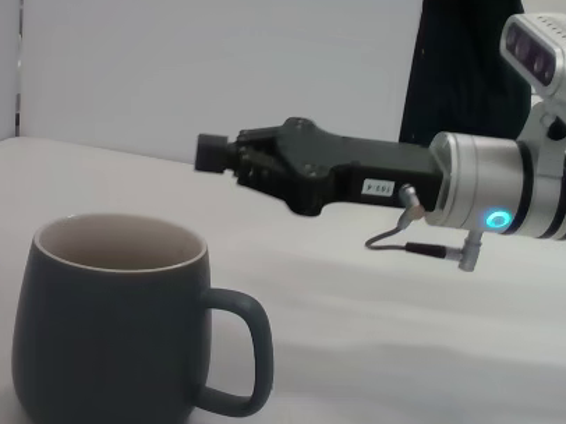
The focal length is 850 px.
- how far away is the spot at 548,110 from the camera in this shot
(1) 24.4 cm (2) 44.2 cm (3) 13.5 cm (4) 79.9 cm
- 2
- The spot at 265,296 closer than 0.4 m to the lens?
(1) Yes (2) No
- 2
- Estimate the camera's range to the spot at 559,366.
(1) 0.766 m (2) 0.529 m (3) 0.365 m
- 2
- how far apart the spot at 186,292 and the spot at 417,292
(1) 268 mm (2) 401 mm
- 1
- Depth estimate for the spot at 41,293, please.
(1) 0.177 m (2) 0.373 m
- 2
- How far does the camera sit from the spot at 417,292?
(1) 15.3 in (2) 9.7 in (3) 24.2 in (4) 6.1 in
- 3
